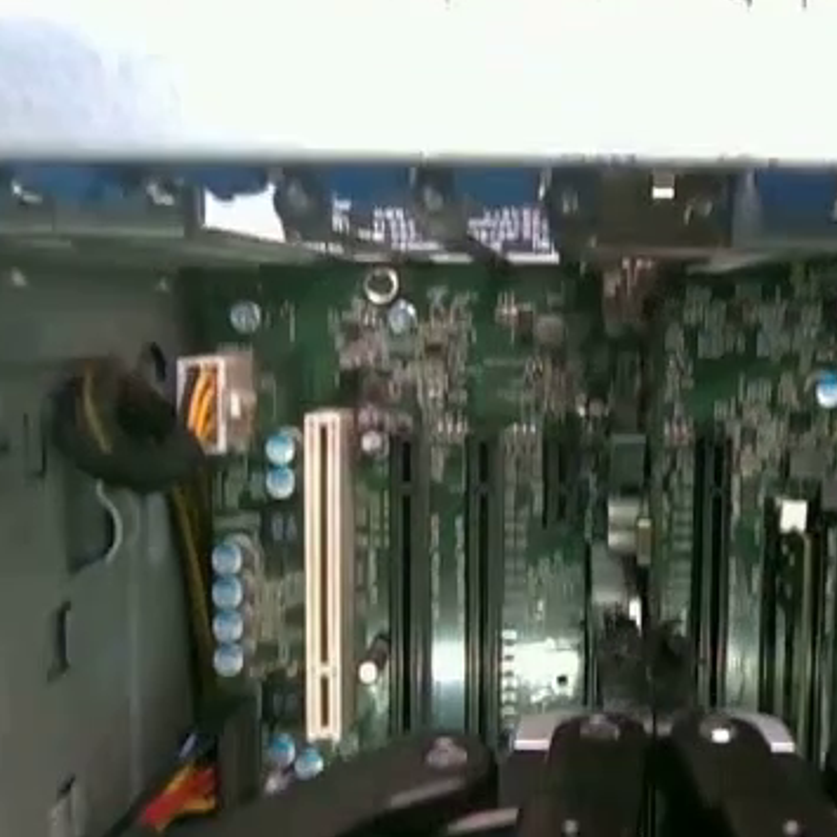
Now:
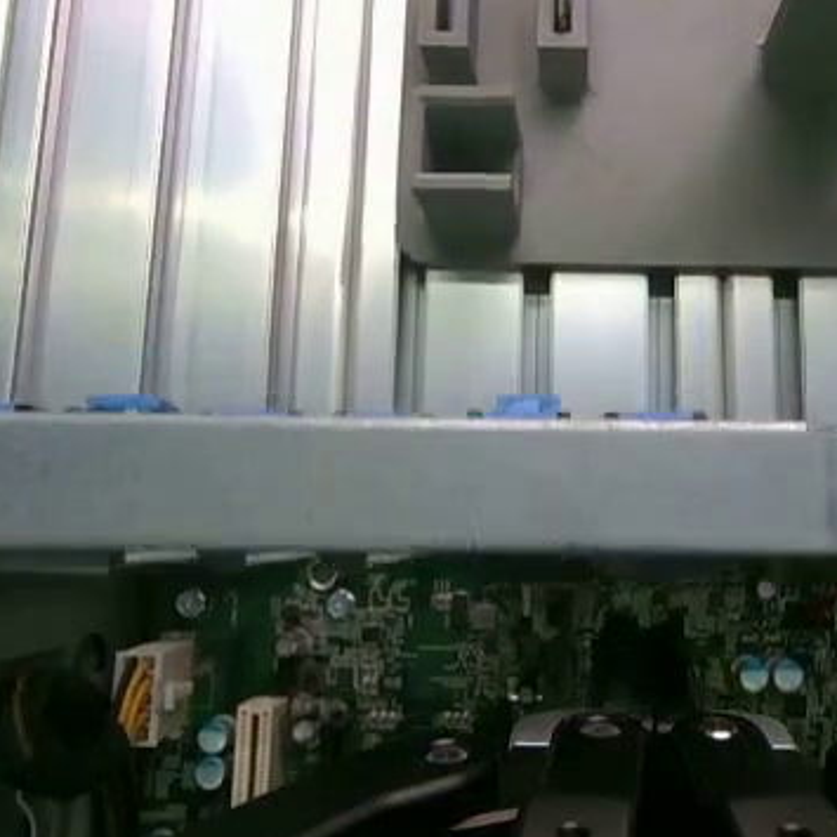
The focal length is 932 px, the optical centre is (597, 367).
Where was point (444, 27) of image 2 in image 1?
out of view
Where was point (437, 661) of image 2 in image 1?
[503, 375]
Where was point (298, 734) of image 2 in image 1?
[366, 444]
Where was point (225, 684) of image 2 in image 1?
[287, 399]
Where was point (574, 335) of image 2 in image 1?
hidden
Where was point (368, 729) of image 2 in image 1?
[435, 443]
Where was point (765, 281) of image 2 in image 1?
out of view
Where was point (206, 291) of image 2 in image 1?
out of view
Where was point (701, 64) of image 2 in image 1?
out of view
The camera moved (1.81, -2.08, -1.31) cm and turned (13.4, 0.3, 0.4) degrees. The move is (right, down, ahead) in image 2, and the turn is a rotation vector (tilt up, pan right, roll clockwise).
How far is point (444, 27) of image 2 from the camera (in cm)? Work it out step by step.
In image 1: out of view, so can't triangulate
Depth by eye ≈ 29.0 cm
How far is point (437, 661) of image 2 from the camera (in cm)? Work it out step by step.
In image 1: (503, 375)
Lens distortion: small
With the camera's turn undone = (503, 375) rotated by (-13.4, -0.3, -0.4) degrees = (496, 598)
Shift in y = 598 - 661 = -63 px
Pixels from centre = 598 - 367 = 231 px
Depth = (focal length * move down - pixels from centre * move ahead) / shift = (932 * (-2.08) - 231 * (-1.31)) / (-63) = (-1938.56 - (-302.61)) / (-63) = -1635.95 / (-63) = 26.0 cm
